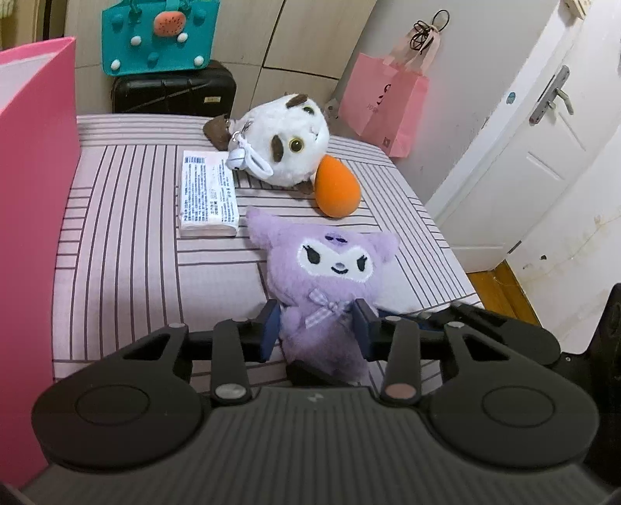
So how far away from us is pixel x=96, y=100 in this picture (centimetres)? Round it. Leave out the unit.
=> 66
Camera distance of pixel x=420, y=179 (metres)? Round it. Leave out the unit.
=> 0.79
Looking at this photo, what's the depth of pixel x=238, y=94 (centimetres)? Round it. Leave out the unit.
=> 94
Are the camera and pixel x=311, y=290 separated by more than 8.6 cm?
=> yes
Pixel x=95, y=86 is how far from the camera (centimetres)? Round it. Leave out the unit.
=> 62
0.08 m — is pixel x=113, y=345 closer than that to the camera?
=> no
